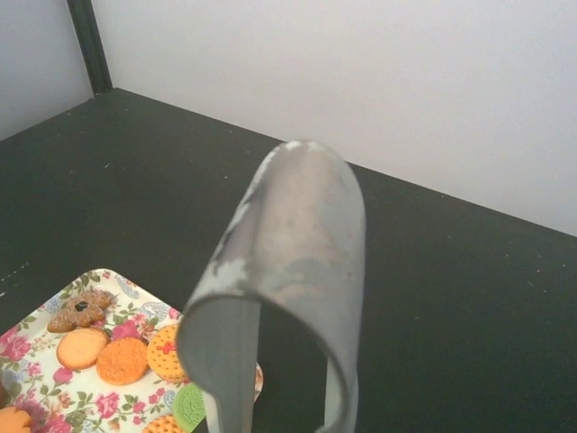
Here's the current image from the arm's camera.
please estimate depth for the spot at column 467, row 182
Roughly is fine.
Roughly 54 centimetres

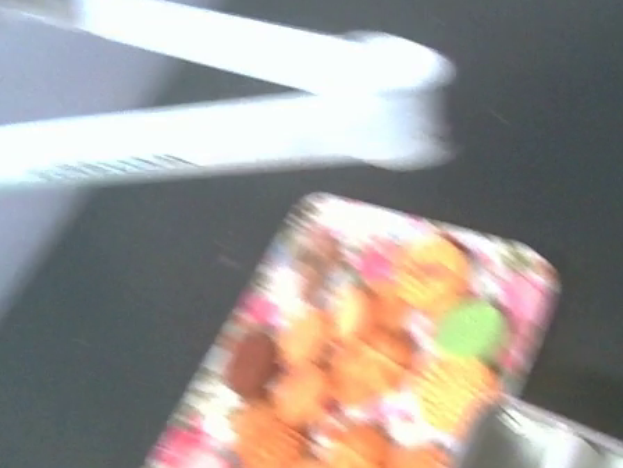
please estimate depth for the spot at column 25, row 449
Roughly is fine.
Roughly 54 centimetres

